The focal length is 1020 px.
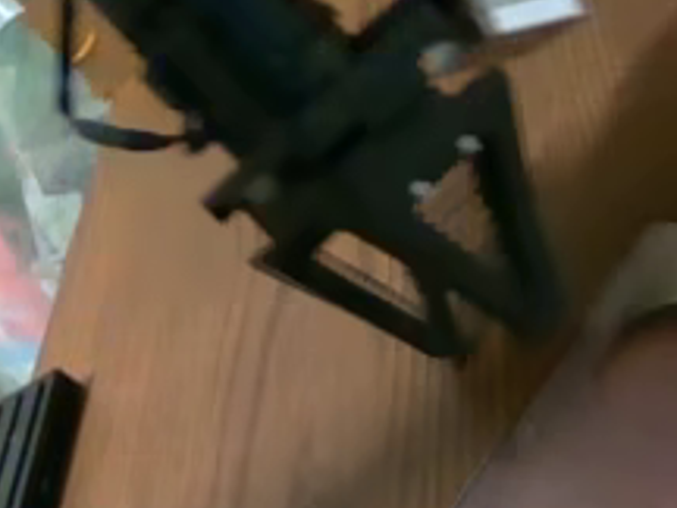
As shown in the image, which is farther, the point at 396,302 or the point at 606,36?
the point at 606,36

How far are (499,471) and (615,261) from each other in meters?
0.085

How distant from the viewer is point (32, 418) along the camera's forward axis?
54.5 centimetres

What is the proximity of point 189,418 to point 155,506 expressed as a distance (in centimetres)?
4.7

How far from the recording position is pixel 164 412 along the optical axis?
503mm

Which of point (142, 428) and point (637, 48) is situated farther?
point (142, 428)

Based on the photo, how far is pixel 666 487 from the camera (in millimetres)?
301

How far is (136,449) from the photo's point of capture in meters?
0.498

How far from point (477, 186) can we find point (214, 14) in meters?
0.094

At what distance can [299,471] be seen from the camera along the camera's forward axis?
40.9 cm

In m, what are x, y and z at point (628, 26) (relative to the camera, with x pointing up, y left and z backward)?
(0.092, -0.113, -0.448)

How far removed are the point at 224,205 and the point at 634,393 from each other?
137mm

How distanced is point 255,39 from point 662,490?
17.0cm

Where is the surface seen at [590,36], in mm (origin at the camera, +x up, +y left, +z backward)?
(92, -102, -462)

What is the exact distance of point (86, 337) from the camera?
613 millimetres

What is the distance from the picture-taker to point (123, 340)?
0.578 m

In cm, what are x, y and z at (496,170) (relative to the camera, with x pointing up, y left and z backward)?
(2.4, -4.4, -31.6)

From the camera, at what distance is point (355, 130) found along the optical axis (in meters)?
0.298

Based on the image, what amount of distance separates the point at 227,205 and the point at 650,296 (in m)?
0.135

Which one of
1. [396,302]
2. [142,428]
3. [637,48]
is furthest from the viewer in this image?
[142,428]

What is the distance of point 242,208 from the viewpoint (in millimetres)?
329

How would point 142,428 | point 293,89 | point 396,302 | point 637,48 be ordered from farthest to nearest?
point 142,428 > point 637,48 > point 396,302 > point 293,89
